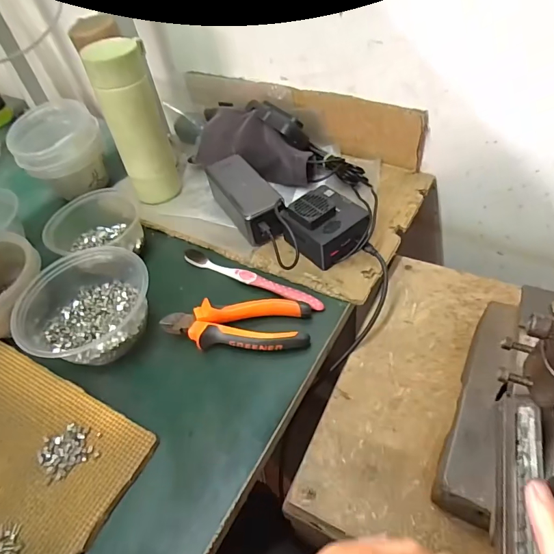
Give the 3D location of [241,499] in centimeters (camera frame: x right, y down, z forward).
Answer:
(-3.0, 18.3, 33.9)

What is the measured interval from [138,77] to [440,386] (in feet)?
1.519

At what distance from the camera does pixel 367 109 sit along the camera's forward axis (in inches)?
21.04

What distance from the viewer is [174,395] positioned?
1.314ft

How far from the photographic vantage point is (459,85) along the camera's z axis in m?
0.460

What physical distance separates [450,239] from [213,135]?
0.379 meters

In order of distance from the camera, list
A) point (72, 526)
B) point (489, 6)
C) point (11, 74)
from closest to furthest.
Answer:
point (72, 526) < point (489, 6) < point (11, 74)

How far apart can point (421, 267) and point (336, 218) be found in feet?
0.398

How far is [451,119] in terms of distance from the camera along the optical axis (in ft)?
1.610

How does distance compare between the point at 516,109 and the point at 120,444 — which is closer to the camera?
the point at 120,444

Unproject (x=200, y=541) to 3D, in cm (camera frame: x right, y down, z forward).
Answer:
(-5.8, 20.2, 31.4)

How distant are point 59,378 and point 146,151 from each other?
0.286 metres

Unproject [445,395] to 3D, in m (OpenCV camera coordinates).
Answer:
(0.157, 0.110, 0.382)

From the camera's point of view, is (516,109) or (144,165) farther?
(144,165)

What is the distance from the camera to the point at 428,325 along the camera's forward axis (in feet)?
1.418

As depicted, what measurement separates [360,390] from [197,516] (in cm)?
17.9

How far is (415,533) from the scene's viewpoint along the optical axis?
32.0 centimetres

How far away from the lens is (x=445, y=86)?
18.44 inches

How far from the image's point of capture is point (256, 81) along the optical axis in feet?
1.962

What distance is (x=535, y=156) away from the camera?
1.522ft

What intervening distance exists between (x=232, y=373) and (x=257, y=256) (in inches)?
5.74

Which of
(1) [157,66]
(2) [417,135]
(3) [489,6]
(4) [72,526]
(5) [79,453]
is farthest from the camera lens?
(1) [157,66]

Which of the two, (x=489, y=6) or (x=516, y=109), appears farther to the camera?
(x=516, y=109)
